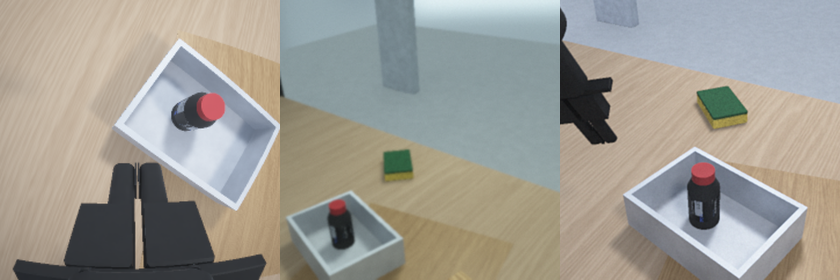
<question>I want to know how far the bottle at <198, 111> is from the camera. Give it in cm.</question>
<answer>26</answer>
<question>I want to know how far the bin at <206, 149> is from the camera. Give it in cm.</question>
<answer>35</answer>
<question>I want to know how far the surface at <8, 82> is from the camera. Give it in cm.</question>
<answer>30</answer>
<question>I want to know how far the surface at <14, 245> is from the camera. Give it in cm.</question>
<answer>30</answer>
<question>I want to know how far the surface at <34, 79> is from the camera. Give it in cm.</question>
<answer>31</answer>
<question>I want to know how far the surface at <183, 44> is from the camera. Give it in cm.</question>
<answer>29</answer>
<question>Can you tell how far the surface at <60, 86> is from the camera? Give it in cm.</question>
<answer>32</answer>
